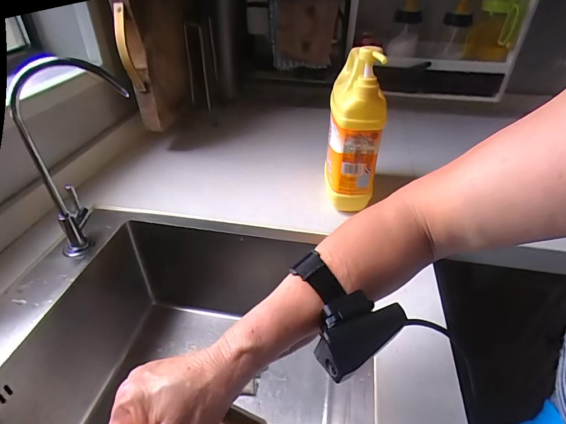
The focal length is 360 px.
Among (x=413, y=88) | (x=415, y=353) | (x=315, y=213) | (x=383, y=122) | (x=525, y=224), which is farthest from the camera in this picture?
(x=413, y=88)

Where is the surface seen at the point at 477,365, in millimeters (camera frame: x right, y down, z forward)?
(383, 301, 706)

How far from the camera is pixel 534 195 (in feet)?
0.692

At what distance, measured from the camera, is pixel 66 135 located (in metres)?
0.664

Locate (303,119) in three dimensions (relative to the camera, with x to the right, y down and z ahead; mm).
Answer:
(62, -274, 1060)

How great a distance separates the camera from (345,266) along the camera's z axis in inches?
11.13

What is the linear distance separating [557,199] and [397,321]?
130mm

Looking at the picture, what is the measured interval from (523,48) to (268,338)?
936 mm

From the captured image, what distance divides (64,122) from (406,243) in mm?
638

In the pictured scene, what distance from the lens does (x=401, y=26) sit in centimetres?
98.7

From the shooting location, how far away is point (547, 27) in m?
0.822

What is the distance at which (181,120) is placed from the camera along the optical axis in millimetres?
880

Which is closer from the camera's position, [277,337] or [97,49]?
[277,337]

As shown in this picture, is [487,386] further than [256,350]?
Yes

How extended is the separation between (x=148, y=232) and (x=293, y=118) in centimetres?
62.3

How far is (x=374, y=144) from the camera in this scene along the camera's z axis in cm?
51.2

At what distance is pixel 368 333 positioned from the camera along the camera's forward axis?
10.06 inches

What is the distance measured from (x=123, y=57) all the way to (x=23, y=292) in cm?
40.1

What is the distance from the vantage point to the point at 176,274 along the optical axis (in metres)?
0.632

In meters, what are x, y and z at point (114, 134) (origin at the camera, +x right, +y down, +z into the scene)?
(-0.332, -0.154, 0.708)

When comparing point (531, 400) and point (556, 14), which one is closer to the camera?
point (531, 400)

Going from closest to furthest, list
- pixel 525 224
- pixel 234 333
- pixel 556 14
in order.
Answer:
pixel 525 224 → pixel 234 333 → pixel 556 14

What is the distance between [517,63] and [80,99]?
95.8cm
